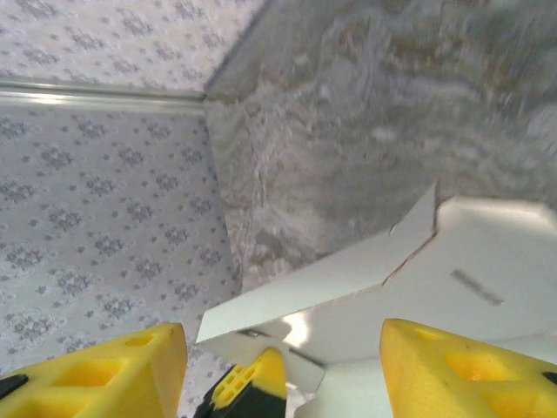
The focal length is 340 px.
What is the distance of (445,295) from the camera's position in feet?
0.647

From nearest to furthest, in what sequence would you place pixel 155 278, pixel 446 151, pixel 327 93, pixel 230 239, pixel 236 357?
pixel 236 357 < pixel 446 151 < pixel 327 93 < pixel 155 278 < pixel 230 239

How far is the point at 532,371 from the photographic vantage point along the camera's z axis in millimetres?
63

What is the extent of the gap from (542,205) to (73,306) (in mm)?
674

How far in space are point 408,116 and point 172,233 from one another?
20.79 inches

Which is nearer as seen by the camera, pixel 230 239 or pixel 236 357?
pixel 236 357

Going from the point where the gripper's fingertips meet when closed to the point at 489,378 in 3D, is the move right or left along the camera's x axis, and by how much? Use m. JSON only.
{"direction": "right", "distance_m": 0.043}

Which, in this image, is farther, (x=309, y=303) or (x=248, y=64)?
(x=248, y=64)

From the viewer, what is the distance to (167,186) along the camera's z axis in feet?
2.372

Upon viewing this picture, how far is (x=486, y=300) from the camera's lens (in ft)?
0.629

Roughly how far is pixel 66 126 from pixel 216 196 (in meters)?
0.322

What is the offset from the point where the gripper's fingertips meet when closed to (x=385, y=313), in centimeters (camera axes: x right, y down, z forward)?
(7.1, 3.5, 13.7)

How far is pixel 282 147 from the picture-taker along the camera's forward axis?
1.722 feet

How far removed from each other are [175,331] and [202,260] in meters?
0.660

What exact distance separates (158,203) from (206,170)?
5.34 inches

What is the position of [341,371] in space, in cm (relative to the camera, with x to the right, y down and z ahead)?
(5.5, 14.4, 30.0)

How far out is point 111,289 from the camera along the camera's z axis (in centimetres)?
62.5

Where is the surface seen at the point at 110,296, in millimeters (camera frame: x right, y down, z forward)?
(-312, 160, 621)

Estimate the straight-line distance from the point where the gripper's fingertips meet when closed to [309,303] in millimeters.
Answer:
77

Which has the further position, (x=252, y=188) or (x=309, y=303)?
(x=252, y=188)

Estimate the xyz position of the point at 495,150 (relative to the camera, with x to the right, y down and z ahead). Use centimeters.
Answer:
(17.8, -4.9, 27.8)

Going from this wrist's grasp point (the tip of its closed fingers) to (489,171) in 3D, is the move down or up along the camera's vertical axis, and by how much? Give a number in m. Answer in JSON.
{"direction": "up", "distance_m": 0.068}

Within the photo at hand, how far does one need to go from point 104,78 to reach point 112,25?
0.513ft

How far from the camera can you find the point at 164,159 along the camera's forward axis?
28.84 inches

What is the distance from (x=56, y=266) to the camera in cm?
58.8

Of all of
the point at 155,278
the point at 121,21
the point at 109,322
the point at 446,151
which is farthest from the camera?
the point at 155,278

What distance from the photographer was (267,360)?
0.942 ft
